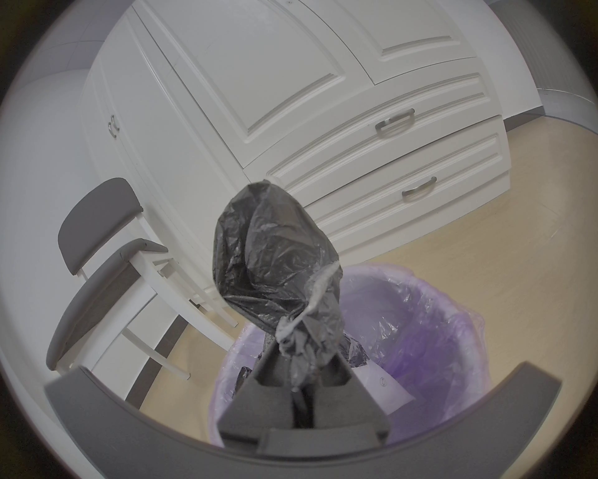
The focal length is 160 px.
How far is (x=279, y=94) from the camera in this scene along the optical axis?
0.305 metres

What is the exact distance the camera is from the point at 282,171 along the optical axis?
402 millimetres

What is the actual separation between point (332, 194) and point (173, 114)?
554 millimetres

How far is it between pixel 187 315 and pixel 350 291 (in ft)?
0.880

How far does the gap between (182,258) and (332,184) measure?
28.35 inches

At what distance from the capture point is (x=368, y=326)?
174 mm

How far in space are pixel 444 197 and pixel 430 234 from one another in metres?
0.124

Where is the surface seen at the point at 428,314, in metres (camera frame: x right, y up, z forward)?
(0.100, -0.058, 0.097)

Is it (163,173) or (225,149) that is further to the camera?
(163,173)

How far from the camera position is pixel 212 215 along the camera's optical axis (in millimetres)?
507

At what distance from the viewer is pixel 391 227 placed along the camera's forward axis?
433 mm

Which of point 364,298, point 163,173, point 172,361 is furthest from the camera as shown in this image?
point 172,361

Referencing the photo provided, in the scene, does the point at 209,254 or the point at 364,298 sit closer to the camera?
the point at 364,298

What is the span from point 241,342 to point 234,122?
480 mm

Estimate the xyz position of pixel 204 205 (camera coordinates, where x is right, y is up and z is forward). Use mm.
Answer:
(-320, 115, 491)

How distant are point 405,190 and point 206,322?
0.550m

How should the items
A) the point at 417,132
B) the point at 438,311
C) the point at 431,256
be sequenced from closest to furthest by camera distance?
the point at 438,311
the point at 417,132
the point at 431,256

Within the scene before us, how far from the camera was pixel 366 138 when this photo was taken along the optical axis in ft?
1.073

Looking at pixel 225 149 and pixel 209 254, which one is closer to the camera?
pixel 225 149

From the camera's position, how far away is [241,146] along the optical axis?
0.381m

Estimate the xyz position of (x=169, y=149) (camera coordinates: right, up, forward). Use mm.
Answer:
(-428, 298, 399)

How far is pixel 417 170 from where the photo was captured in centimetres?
34.0

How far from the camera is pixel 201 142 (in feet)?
1.261
